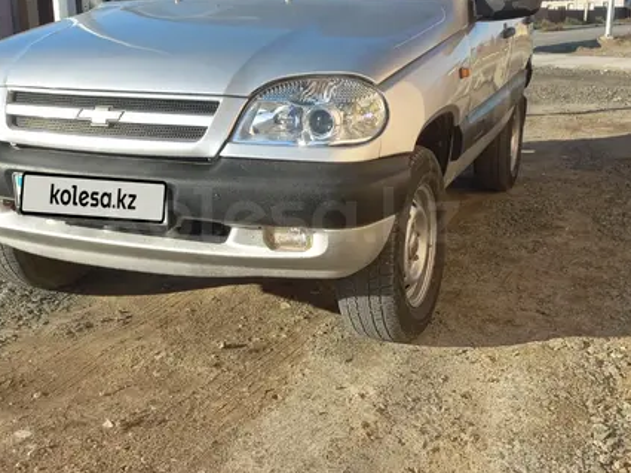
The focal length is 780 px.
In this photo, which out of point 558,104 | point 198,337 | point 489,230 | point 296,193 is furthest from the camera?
point 558,104

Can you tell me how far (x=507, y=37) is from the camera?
4448mm

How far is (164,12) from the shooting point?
3276 mm

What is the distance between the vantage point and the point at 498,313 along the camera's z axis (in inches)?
132

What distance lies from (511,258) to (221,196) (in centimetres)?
212

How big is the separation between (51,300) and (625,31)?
144ft

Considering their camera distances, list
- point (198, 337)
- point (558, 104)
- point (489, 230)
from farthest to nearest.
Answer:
point (558, 104)
point (489, 230)
point (198, 337)

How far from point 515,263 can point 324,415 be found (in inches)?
71.8

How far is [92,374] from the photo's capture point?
276cm

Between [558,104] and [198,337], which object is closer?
[198,337]

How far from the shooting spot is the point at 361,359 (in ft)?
9.59

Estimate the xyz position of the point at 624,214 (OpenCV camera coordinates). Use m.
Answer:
(1.91, -0.14, 4.92)

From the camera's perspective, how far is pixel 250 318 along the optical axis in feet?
10.8

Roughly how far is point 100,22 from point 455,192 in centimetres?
303

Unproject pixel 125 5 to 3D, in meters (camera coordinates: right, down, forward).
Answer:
(-0.89, -1.08, 3.58)

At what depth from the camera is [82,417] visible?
97.4 inches

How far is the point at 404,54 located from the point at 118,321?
159 cm

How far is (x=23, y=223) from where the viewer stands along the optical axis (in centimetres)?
272

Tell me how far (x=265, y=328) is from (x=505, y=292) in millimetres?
1146

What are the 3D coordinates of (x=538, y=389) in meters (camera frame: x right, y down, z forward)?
(0.76, 0.52, 2.71)

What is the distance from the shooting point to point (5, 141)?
2.71 metres

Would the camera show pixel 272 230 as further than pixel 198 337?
No
